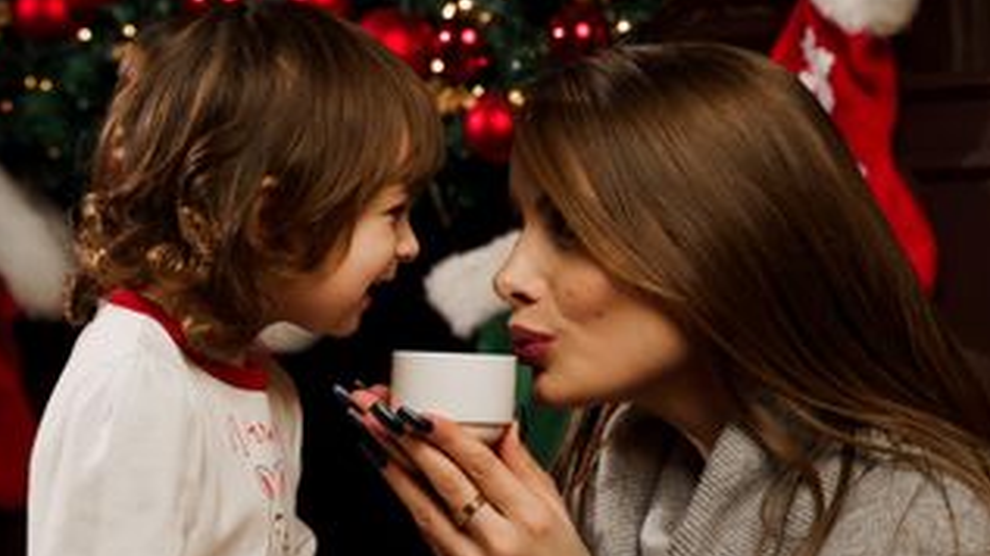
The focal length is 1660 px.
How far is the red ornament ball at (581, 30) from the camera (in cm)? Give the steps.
Endpoints: (548, 34), (614, 34)
Real size ≈ 10.1 cm
Size in pixels = 614 - 548 = 66 px
Distance = focal length * real size / size in pixels = 1660 * 10.1 / 66 = 254.0 cm
